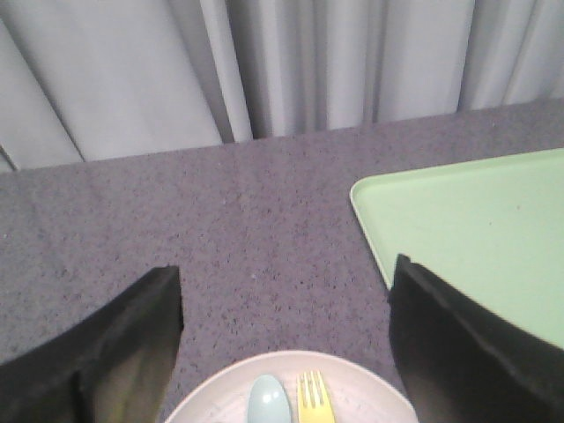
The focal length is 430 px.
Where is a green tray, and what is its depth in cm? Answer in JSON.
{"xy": [480, 222], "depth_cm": 44.9}
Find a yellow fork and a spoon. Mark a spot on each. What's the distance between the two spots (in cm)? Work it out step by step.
Yellow fork: at (314, 404), depth ≈ 32.1 cm
Spoon: at (269, 404), depth ≈ 32.7 cm
Offset in the image plane ≈ 3.3 cm
Depth offset = 32.7 − 32.1 = 0.6 cm
Straight-line distance = √(offset in the image plane² + depth offset²) = √(3.3² + 0.6²) = 3.4 cm
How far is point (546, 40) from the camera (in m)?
0.593
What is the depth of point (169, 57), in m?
0.535
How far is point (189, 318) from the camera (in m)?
0.396
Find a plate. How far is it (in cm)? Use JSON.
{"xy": [361, 397], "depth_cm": 32.3}
